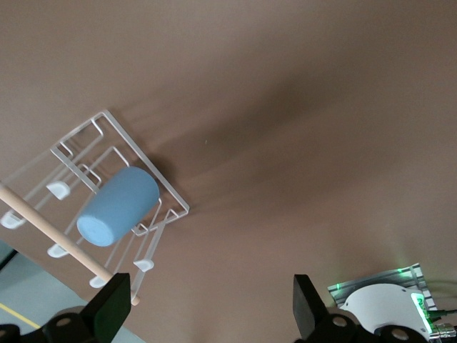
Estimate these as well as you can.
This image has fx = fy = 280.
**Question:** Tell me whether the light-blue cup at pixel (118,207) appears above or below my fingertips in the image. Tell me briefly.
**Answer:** The light-blue cup at pixel (118,207) appears above the fingertips in the image.

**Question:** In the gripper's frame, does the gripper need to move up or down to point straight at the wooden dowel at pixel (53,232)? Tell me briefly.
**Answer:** It's down.

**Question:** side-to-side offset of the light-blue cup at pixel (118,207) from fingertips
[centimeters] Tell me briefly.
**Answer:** It's 14.3 cm left.

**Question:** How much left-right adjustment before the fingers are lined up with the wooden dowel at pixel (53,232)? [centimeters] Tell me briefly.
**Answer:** Estimate: 21.0 cm left.

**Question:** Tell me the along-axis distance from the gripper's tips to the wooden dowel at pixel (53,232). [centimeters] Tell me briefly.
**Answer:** The wooden dowel at pixel (53,232) is 17.6 cm ahead.

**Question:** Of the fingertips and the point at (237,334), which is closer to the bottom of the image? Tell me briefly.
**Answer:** The point at (237,334) is nearer the bottom of the image than the fingertips.

